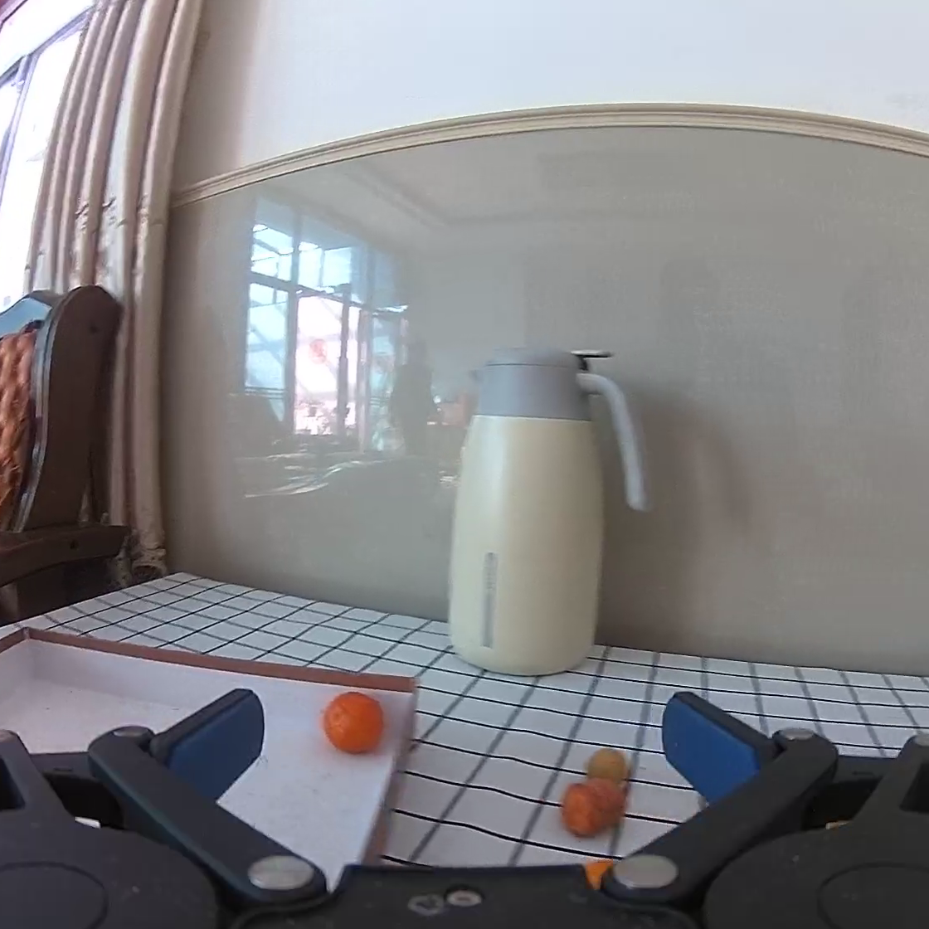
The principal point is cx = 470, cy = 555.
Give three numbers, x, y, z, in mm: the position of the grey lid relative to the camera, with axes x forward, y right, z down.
(482, 51, -128)
